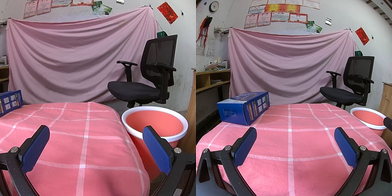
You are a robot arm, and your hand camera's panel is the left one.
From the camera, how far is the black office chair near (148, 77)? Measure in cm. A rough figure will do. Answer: Roughly 105 cm
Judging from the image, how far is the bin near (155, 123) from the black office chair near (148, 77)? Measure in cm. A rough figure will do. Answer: Roughly 69 cm
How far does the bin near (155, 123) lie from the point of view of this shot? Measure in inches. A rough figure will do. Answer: Roughly 19 in
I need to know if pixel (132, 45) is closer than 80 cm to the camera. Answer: No
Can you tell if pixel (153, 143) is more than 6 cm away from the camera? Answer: Yes
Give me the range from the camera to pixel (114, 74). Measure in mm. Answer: Roughly 1191 mm
